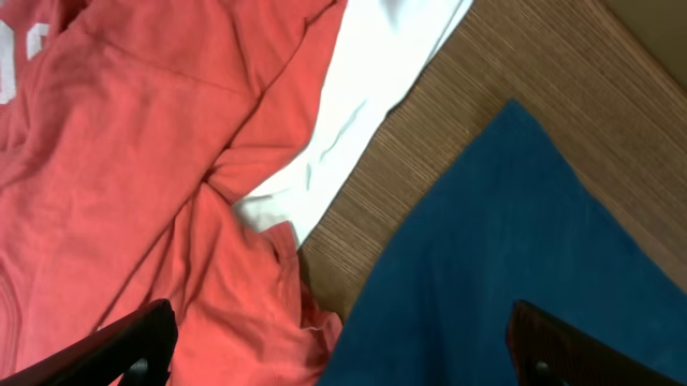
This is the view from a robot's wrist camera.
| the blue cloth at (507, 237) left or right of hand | right |
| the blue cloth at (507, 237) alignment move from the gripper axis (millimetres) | 127 to the right, 76 down |
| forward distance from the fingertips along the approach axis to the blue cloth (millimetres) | 155 |
